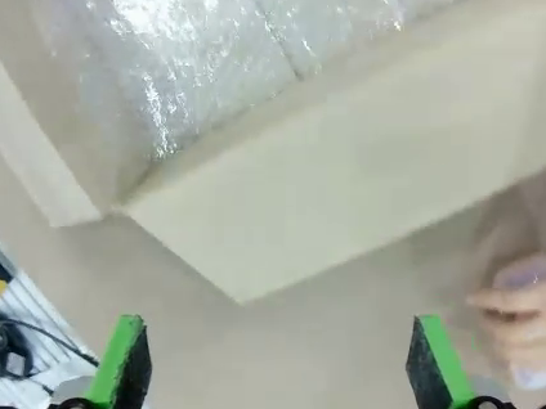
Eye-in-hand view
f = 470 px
In terms of distance to the camera, between point (246, 242) and point (186, 292) the larger belongs to point (186, 292).
Point (67, 274) appears at a camera distance of 42.7 centimeters.
The distance between the lens and point (186, 90) is 32.7 centimeters.
Point (89, 172) sits 27.5 centimeters from the camera.
The estimated depth of point (219, 77) from the camera is 32.3 centimeters.
The distance between the lens and point (180, 133) is 33.4 centimeters.
